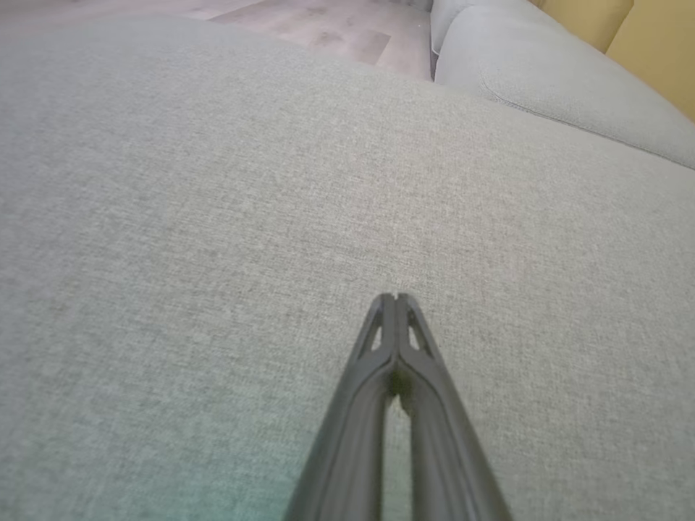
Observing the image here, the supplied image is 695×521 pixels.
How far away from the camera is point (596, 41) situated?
1.328 meters

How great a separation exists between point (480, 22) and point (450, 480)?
3.955 ft

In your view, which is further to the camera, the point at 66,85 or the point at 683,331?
the point at 66,85

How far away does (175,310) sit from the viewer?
0.133 m

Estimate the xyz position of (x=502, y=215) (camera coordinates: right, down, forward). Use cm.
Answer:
(8.8, -2.6, 19.3)

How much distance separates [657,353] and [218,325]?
19.0 centimetres

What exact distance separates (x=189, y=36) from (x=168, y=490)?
0.357 m

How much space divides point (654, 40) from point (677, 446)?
143.6 centimetres

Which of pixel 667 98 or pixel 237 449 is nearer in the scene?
pixel 237 449

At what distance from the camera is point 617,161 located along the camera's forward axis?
0.947ft

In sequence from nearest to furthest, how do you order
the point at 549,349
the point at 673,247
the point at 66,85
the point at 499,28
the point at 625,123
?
the point at 549,349 → the point at 673,247 → the point at 66,85 → the point at 625,123 → the point at 499,28

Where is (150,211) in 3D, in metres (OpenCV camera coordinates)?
(-0.083, -0.021, 0.161)

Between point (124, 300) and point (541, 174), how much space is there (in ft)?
0.813

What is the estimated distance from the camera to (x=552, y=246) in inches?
7.15

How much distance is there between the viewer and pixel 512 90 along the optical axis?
21.93 inches

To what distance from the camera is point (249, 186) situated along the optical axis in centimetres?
18.0

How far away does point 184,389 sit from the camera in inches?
4.58

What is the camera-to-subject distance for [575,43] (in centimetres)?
94.1

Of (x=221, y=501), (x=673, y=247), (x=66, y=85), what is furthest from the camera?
(x=66, y=85)

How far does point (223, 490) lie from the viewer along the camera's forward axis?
10.0cm

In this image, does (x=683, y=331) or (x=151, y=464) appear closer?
(x=151, y=464)

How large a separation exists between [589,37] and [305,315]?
6.154 ft

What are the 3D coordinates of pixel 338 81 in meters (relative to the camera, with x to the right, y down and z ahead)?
(-0.007, -0.147, 0.299)
